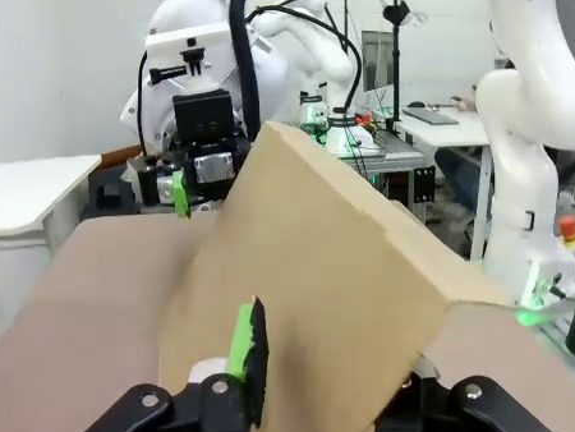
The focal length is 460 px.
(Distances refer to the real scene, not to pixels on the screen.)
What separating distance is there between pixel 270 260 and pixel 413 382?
0.096 m

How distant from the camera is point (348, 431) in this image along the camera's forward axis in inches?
4.29

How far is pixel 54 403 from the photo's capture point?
36.7cm

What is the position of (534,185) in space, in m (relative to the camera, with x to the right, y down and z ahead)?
(0.392, -0.043, 0.661)

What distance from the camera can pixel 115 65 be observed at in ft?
9.407

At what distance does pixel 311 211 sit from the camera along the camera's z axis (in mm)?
174

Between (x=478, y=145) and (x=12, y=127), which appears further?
(x=12, y=127)

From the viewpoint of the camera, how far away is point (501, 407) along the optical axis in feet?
0.299

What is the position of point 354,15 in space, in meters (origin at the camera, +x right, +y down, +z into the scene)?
(0.474, -1.388, 2.997)

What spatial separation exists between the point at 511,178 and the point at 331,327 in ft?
2.142

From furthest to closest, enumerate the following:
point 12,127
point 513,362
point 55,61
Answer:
point 55,61 → point 12,127 → point 513,362

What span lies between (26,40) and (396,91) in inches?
80.61

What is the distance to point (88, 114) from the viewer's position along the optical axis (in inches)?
115.38

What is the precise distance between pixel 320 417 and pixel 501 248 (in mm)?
691

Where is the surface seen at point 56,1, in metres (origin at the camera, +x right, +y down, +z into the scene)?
(-1.518, -1.389, 2.546)

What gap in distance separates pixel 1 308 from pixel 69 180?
410mm

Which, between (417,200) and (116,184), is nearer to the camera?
(417,200)

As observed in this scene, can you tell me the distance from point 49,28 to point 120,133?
88.7cm

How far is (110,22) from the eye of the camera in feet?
9.042

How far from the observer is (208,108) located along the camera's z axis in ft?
1.278

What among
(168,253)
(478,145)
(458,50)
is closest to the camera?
(168,253)

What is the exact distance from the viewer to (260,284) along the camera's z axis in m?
0.194

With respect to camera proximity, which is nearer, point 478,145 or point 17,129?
point 478,145
